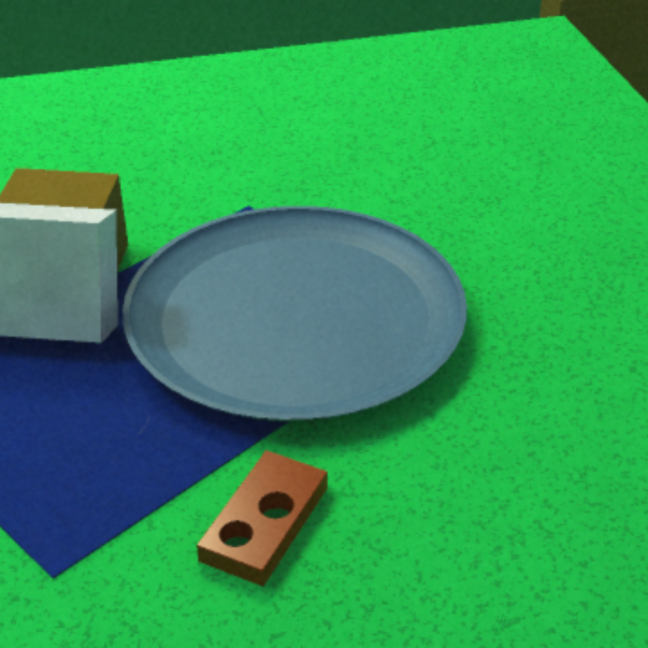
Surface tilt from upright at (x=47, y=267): 22°
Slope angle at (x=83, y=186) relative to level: 0°
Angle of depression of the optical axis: 39°
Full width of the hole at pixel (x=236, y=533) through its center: 21 millimetres
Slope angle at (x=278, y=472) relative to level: 0°
